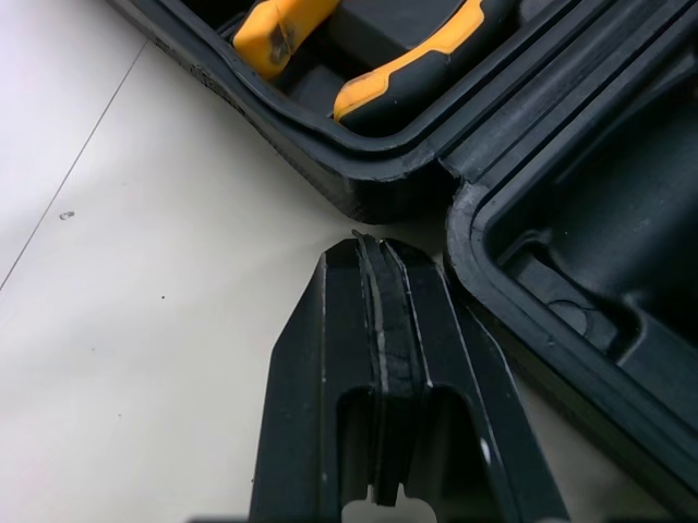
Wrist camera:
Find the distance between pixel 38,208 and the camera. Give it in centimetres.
About 12.7 centimetres.
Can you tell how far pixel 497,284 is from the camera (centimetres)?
Pixel 497,284 sits about 7.0 centimetres away.
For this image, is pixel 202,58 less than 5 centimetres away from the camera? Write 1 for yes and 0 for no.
0
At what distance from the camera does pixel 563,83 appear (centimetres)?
That's 8.5 centimetres.
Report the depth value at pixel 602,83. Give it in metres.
0.084 metres, roughly.
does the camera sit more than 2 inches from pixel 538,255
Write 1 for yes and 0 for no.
1
